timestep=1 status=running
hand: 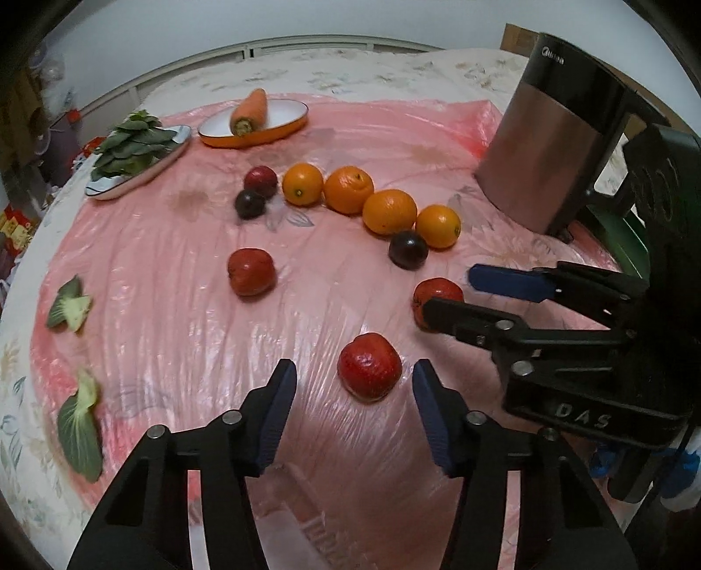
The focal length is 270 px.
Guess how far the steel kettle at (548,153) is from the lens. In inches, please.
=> ~7.8 inches
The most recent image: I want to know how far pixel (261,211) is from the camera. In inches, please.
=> ~8.7 inches
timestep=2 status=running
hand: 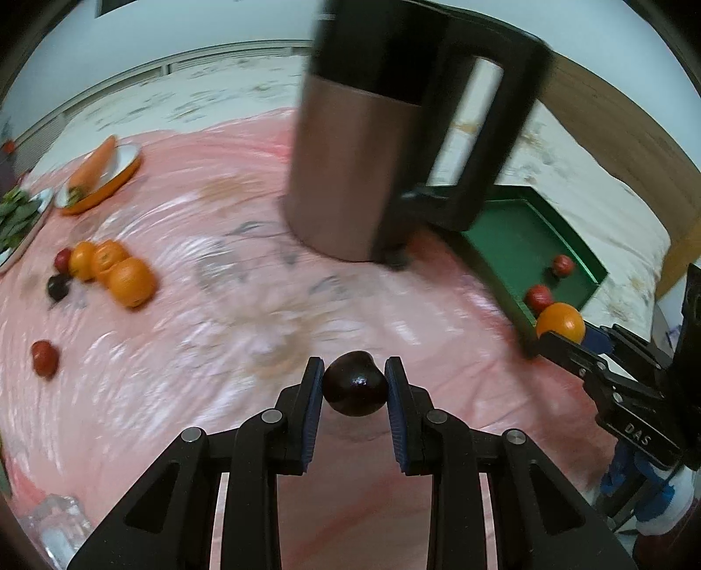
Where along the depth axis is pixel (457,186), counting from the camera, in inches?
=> ~5.8 inches
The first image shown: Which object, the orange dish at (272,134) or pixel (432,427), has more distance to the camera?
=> the orange dish at (272,134)
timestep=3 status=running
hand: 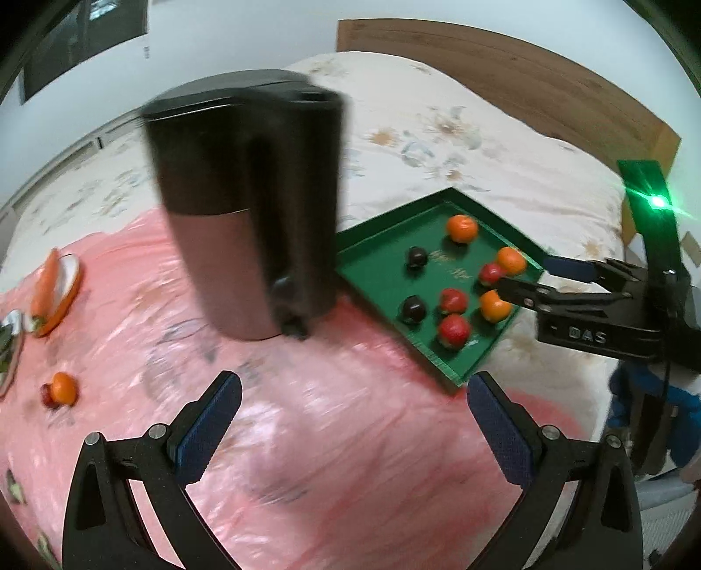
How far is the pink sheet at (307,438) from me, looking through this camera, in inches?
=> ~7.7 inches
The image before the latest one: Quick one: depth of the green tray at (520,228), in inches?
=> ~13.5 inches
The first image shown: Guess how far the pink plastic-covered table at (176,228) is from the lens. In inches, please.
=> ~7.7 inches
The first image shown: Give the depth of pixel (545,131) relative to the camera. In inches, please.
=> ~7.3 inches
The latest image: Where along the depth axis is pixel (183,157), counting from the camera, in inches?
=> ~4.7 inches
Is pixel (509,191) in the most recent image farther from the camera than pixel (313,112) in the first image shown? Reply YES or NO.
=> YES
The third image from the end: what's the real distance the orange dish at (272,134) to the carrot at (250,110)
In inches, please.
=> ~1.9 inches
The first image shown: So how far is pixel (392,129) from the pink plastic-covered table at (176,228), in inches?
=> ~12.2 inches
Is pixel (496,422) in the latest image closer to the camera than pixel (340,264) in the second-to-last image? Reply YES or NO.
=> YES
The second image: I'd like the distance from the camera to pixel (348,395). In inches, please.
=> ~4.1 inches
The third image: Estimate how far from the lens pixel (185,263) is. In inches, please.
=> ~7.8 inches
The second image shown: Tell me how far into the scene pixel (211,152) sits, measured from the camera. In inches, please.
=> ~11.8 inches
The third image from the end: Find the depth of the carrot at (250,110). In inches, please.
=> ~10.8 inches
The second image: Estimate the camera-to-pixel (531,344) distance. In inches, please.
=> ~7.9 inches
